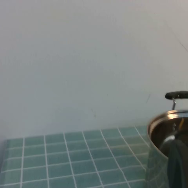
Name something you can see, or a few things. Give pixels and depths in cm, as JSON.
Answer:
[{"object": "steel pot", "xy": [183, 129], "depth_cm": 46.4}]

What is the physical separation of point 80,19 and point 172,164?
0.447m

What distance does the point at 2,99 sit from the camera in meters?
0.530

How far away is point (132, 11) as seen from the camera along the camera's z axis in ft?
1.715

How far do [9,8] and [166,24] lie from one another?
341 millimetres

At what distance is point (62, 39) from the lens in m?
0.512

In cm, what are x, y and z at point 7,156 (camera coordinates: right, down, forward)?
(-18.5, 13.4, 51.3)

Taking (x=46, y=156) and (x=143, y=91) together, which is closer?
(x=46, y=156)

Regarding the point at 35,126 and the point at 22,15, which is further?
the point at 35,126

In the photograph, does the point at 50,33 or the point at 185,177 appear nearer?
the point at 185,177

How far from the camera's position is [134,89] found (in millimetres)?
605

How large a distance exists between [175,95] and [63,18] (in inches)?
11.04

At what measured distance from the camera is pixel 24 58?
1.667 feet

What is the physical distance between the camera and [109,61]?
1.832ft

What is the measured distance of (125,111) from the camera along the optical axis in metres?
0.625

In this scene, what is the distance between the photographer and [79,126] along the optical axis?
0.608 meters

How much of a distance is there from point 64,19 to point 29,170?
1.032 ft

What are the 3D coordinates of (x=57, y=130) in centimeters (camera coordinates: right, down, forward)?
(-9.2, 9.3, 59.7)
